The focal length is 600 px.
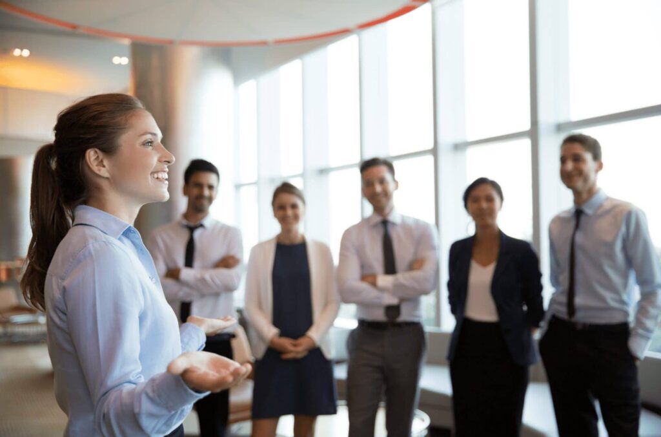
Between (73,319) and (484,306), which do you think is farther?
(484,306)

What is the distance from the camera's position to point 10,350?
3.61 m

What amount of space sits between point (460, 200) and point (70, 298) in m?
5.51

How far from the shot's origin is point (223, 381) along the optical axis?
100 cm

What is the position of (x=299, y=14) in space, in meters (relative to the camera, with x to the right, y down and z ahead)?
(-0.12, -0.83, 2.45)

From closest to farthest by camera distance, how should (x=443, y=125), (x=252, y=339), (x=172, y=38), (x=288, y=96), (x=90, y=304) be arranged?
(x=90, y=304), (x=172, y=38), (x=252, y=339), (x=443, y=125), (x=288, y=96)

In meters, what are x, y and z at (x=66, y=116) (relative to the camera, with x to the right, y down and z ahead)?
(-0.62, -0.24, 1.43)

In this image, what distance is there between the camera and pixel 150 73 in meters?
6.54

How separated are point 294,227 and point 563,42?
314cm

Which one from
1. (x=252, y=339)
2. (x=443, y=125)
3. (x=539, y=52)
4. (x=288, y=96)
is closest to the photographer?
(x=252, y=339)

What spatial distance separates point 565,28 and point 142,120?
4770mm

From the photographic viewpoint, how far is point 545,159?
17.2 ft

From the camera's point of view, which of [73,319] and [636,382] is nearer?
[73,319]

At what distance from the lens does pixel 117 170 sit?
1407 millimetres

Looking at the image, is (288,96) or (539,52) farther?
(288,96)

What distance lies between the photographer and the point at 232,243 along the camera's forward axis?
3.79 metres

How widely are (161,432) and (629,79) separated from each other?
478 cm

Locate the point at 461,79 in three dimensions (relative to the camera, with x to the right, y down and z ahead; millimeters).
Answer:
(1355, -1435, 6250)

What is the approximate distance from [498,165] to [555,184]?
776mm

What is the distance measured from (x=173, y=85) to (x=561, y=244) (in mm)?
5289

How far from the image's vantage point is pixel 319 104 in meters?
8.22

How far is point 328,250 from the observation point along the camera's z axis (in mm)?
3797

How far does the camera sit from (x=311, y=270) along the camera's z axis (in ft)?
12.1
